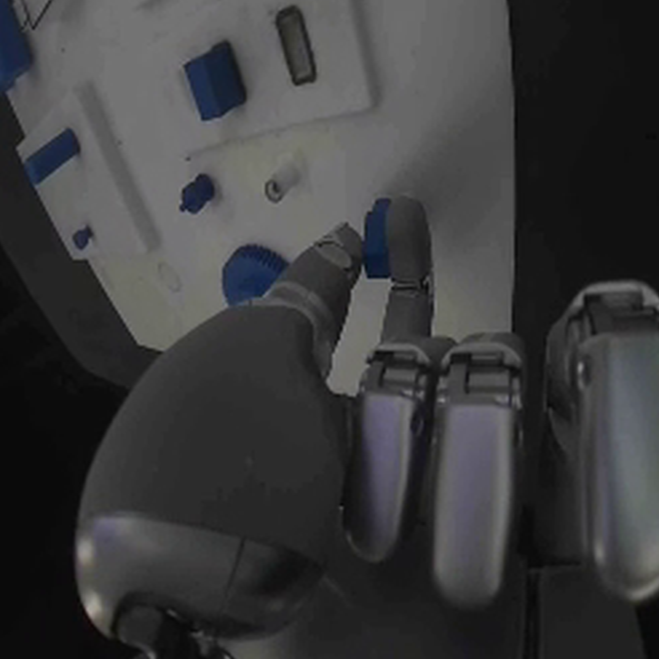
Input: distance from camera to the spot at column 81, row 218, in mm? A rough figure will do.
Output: 253
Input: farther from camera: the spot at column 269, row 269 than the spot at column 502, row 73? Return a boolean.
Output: True
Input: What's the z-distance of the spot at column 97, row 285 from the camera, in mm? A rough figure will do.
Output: 356
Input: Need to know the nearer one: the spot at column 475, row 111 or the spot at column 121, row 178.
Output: spot at column 475, row 111
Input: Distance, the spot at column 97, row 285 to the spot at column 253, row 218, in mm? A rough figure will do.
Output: 271
